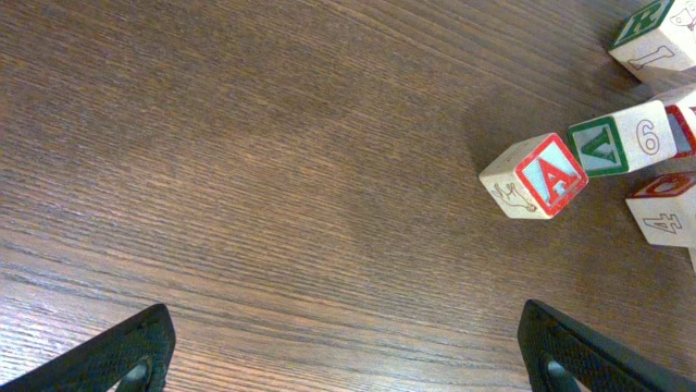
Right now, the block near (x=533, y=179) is 11.5 cm from the gripper tips.
